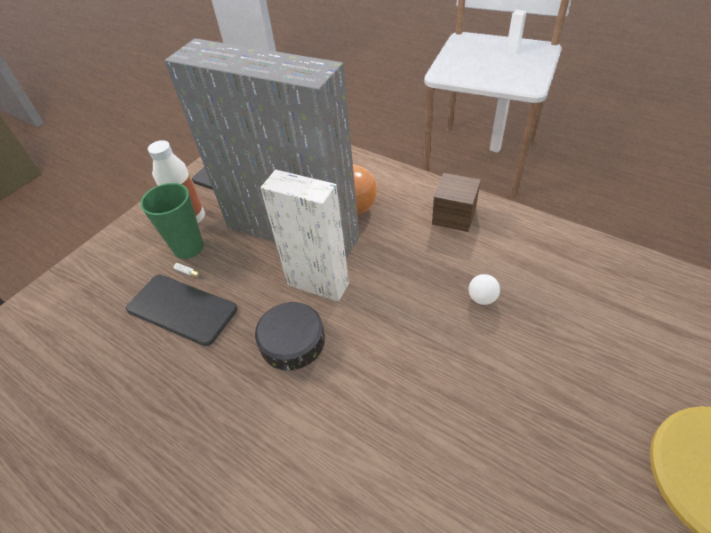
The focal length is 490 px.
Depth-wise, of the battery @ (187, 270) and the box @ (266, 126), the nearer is the box.
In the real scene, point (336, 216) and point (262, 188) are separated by 9.1 cm, point to point.
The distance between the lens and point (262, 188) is 55.5 cm.
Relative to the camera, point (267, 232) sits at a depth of 73.7 cm.
